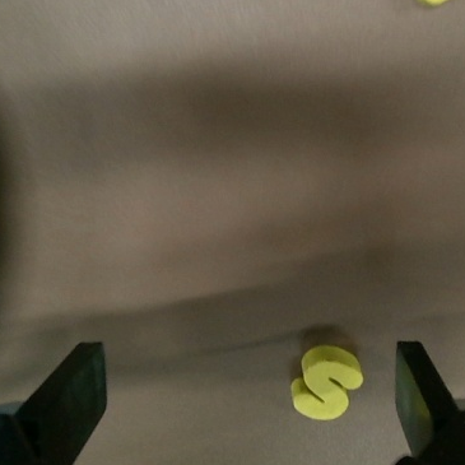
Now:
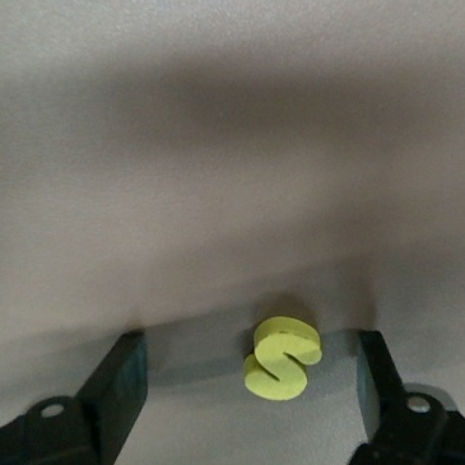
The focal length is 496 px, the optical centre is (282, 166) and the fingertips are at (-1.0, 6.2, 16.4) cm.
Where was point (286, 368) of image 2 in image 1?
[330, 392]
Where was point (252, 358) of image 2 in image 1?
[300, 382]
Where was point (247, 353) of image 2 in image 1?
[295, 376]
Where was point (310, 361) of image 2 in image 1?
[352, 386]
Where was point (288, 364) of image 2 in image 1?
[332, 388]
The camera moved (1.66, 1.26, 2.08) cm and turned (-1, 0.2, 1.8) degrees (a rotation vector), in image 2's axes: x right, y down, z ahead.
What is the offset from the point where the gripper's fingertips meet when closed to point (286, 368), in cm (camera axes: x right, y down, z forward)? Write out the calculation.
Match in image 1: (330, 392)
Lens distortion: small
Corrected for the turn = (330, 392) rotated by (1, -0.2, -1.8) degrees = (335, 380)
Parallax in x = 335 − 286 = 49 px
Pixels from centre = 335 − 282 = 53 px
Depth = (focal length × move right − pixels from centre × move ahead) / parallax = (496 × 1.66 − 53 × 2.08) / 49 = (823.36 − 110.24) / 49 = 713.12 / 49 = 14.6 cm
Right of the camera = (x − centre x) × depth / focal length = (286 − 282) × 14.6 / 496 = 0.1 cm
Down from the camera = (y − centre y) × depth / focal length = (368 − 166) × 14.6 / 496 = 5.9 cm
Offset = (right, down, depth) − fingertips = (0.1, 5.9, 14.6) − (-1.0, 6.2, 16.4) = (1.1, -0.3, -1.8) cm
Would closing now pinch that exact spot? yes
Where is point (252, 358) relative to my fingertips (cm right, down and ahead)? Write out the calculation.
Match in image 1: (300, 382)
Lens distortion: small
Corrected for the turn = (300, 382) rotated by (1, -0.2, -1.8) degrees = (305, 371)
Parallax in x = 305 − 252 = 53 px
Pixels from centre = 305 − 282 = 23 px
Depth = (focal length × move right − pixels from centre × move ahead) / parallax = (496 × 1.66 − 23 × 2.08) / 53 = (823.36 − 47.84) / 53 = 775.52 / 53 = 14.6 cm
Right of the camera = (x − centre x) × depth / focal length = (252 − 282) × 14.6 / 496 = -0.9 cm
Down from the camera = (y − centre y) × depth / focal length = (358 − 166) × 14.6 / 496 = 5.7 cm
Offset = (right, down, depth) − fingertips = (-0.9, 5.7, 14.6) − (-1.0, 6.2, 16.4) = (0.1, -0.5, -1.8) cm
Would closing now pinch that exact spot? yes
